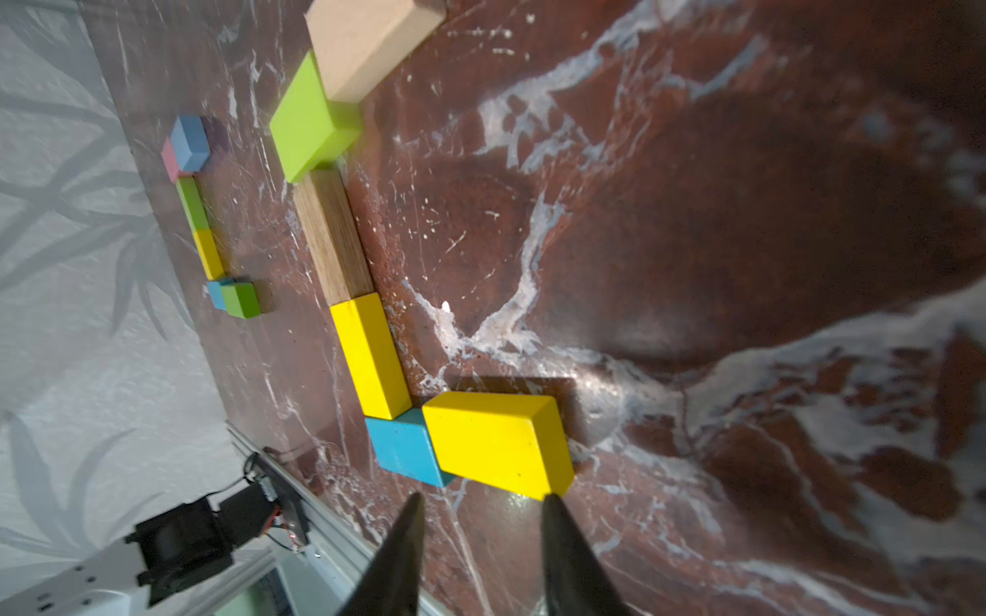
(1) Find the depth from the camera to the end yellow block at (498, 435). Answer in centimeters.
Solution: 12 centimeters or so.
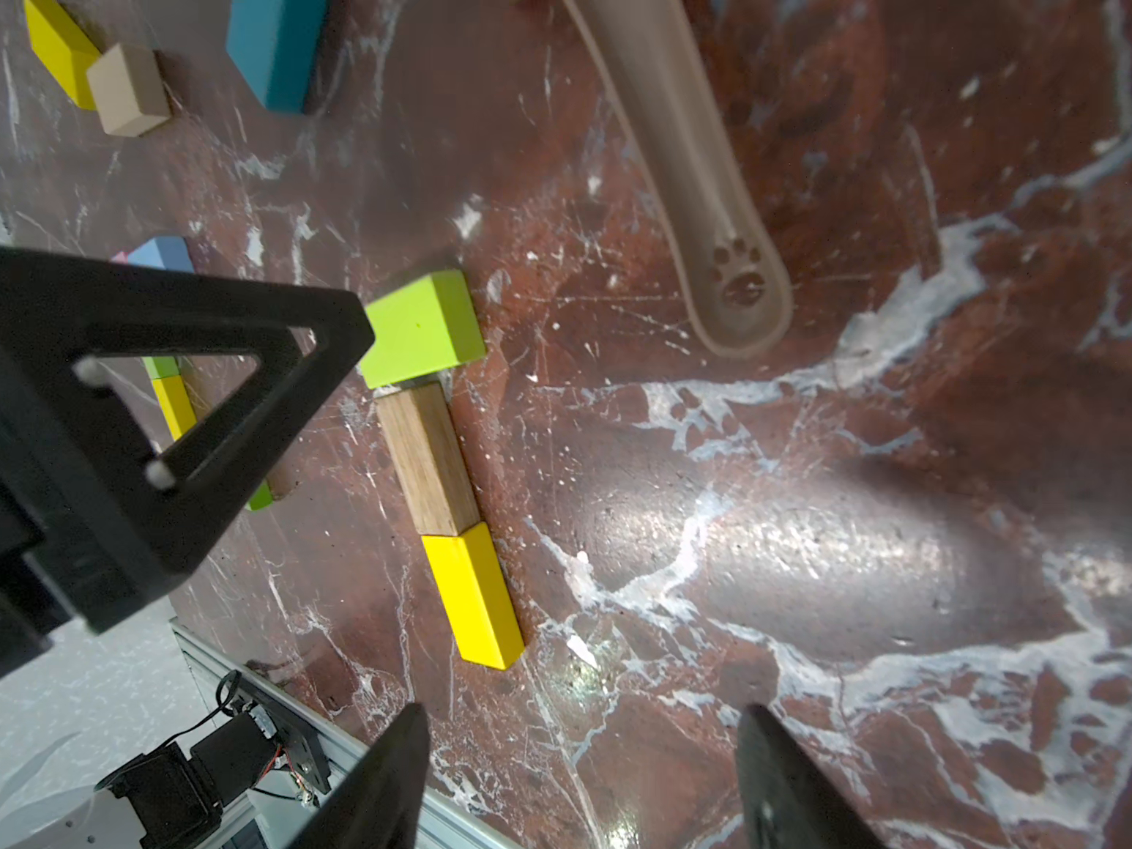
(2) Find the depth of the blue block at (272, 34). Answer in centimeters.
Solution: 18 centimeters or so.
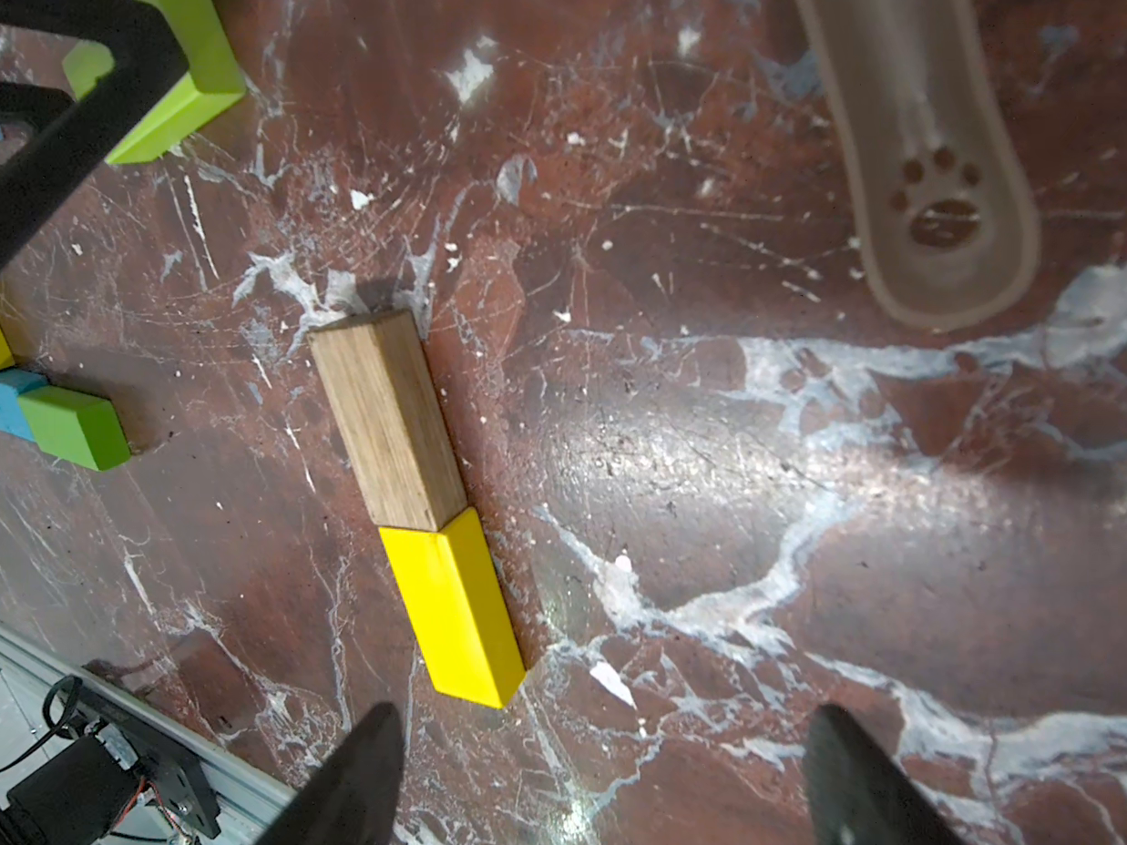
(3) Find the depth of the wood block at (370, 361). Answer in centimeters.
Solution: 17 centimeters or so.
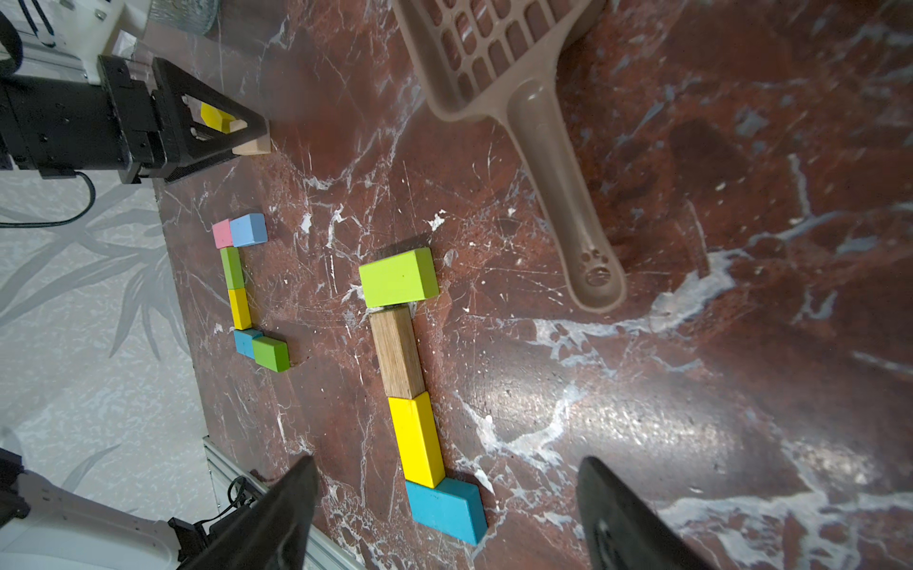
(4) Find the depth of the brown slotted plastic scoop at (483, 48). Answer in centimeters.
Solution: 16 centimeters or so.
